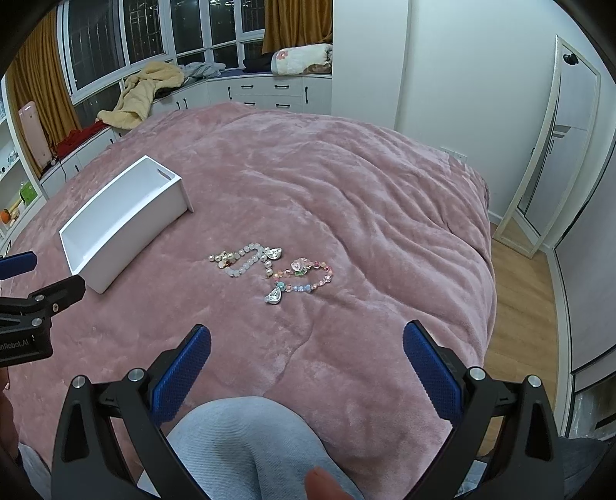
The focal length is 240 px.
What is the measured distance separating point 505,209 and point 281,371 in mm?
1639

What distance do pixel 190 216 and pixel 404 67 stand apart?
3.958 ft

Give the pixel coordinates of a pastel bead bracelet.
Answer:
[304,275]

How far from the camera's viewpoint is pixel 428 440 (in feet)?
0.55

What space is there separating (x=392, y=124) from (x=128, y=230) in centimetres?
127.9

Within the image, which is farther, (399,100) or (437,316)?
(399,100)

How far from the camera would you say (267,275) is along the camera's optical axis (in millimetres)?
362

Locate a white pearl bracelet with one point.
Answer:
(243, 262)

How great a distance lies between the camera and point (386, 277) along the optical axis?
33.4cm

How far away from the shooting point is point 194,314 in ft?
1.05

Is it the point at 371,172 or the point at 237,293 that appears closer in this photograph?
the point at 237,293

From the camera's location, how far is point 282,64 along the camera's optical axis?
1.29 meters

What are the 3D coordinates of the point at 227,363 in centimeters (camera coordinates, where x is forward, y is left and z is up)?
(27.1, 10.4, -13.9)

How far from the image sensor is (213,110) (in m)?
0.77

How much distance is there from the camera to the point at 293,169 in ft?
1.76

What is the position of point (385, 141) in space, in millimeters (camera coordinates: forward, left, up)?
(608, -225, 335)

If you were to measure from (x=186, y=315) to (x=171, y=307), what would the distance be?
0.113 ft

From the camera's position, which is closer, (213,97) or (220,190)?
(220,190)

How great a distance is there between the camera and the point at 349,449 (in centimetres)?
18.0
